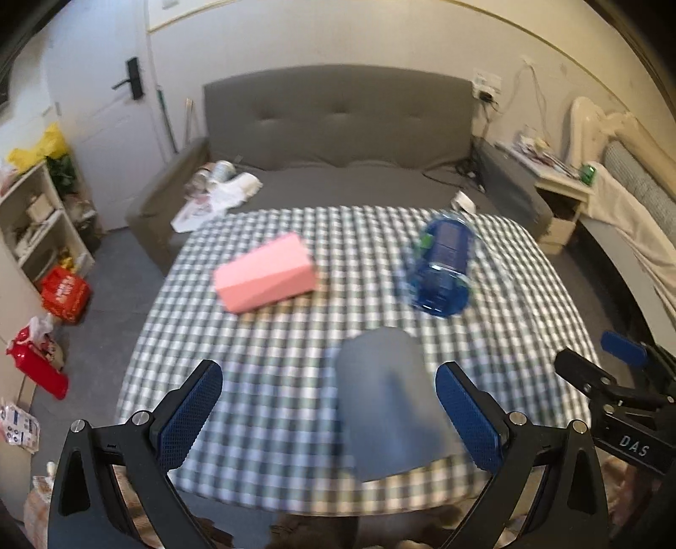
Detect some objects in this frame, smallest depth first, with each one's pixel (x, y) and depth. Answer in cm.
- blue plastic bottle: [440, 284], 22.5 cm
- pink box: [282, 268], 24.1 cm
- white plastic bag: [200, 210], 81.7 cm
- gray sofa: [319, 135], 92.1 cm

